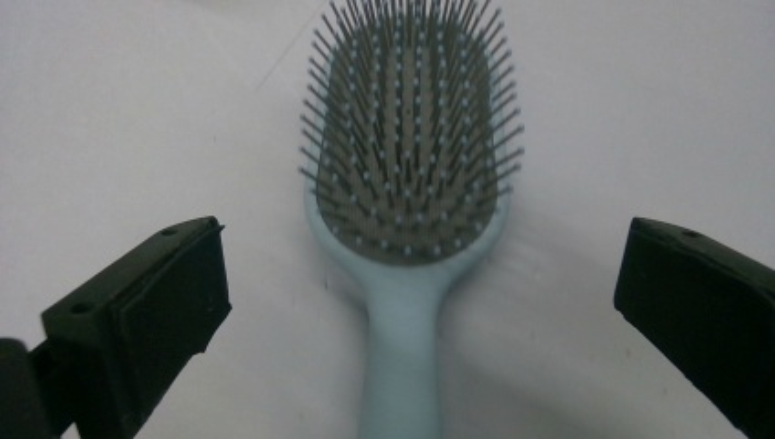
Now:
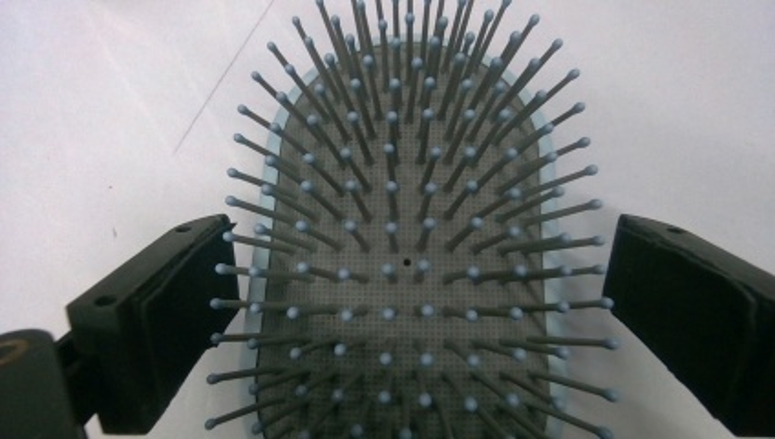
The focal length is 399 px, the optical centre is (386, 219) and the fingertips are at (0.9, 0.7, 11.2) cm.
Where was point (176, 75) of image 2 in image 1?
[258, 48]
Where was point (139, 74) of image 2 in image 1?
[234, 48]
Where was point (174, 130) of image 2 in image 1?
[256, 79]
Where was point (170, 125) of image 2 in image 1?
[254, 76]
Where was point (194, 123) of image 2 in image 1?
[269, 75]
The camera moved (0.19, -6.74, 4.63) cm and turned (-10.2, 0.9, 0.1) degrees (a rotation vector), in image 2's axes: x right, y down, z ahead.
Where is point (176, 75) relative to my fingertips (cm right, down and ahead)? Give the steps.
Match in image 1: (258, 48)
Lens distortion: small
With the camera's turn undone = (258, 48) rotated by (10.2, -0.9, -0.1) degrees = (237, -45)
Disparity in y = -45 − 75 = -120 px
Pixels from centre = -45 − 219 = -264 px
Depth = (focal length × move down − pixels from centre × move ahead) ÷ disparity = (399 × (-6.74) − (-264) × 4.63) ÷ (-120) = (-2689.26 − (-1222.32)) ÷ (-120) = -1466.94 ÷ (-120) = 12.2 cm
Right of the camera = (x − centre x) × depth ÷ focal length = (176 − 386) × 12.2 ÷ 399 = -6.4 cm
Down from the camera = (y − centre y) × depth ÷ focal length = (75 − 219) × 12.2 ÷ 399 = -4.4 cm
From the fingertips = (right, down, depth) − fingertips = (-6.4, -4.4, 12.2) − (0.9, 0.7, 11.2) = (-7.3, -5.1, 1.0) cm
Between the fingers? no
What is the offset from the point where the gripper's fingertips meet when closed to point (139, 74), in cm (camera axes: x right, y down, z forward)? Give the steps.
Match in image 1: (234, 48)
Lens distortion: small
With the camera's turn undone = (234, 48) rotated by (10.2, -0.9, -0.1) degrees = (211, -45)
Disparity in y = -45 − 74 = -119 px
Pixels from centre = -45 − 219 = -264 px
Depth = (focal length × move down − pixels from centre × move ahead) ÷ disparity = (399 × (-6.74) − (-264) × 4.63) ÷ (-119) = (-2689.26 − (-1222.32)) ÷ (-119) = -1466.94 ÷ (-119) = 12.3 cm
Right of the camera ≈ -7.7 cm
Down from the camera ≈ -4.6 cm
From the fingertips = (right, down, depth) − fingertips = (-7.7, -4.6, 12.3) − (0.9, 0.7, 11.2) = (-8.6, -5.3, 1.1) cm
Between the fingers? no
